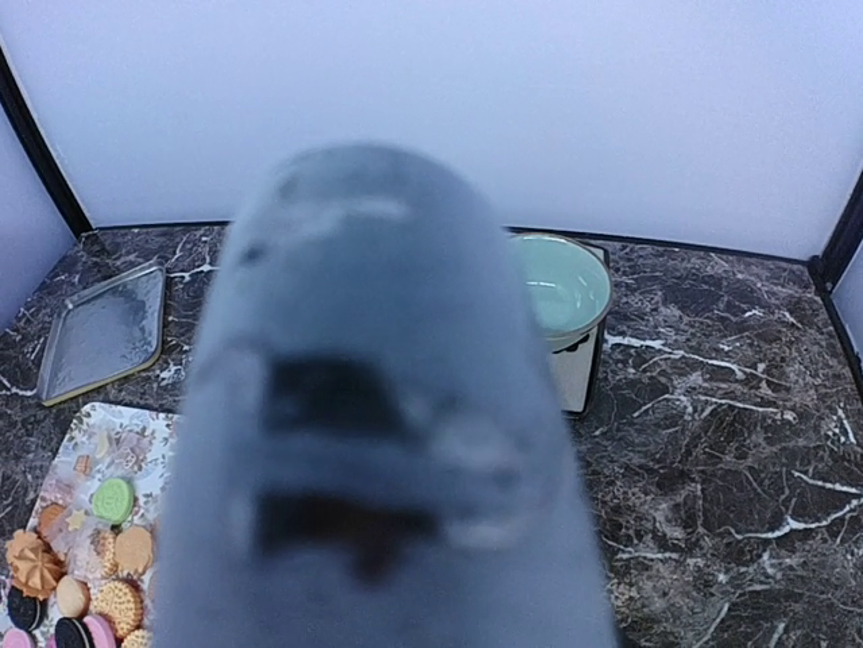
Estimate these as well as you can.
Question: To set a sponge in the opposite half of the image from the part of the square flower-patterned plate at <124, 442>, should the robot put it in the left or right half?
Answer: Right

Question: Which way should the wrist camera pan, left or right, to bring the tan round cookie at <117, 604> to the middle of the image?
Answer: Left

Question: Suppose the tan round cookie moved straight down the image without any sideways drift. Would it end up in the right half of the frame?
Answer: No

